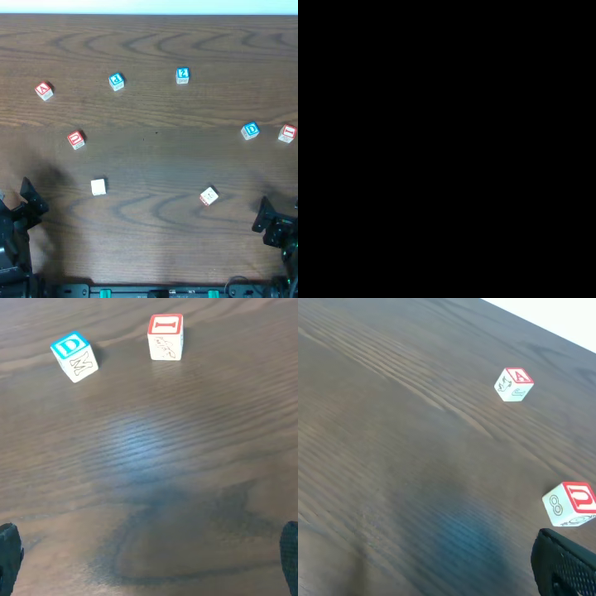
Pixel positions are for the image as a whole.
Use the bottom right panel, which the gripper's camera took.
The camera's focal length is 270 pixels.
width across the red block at column 571, row 503: 0.04 m
camera-to-red block at column 571, row 503 distance: 0.23 m
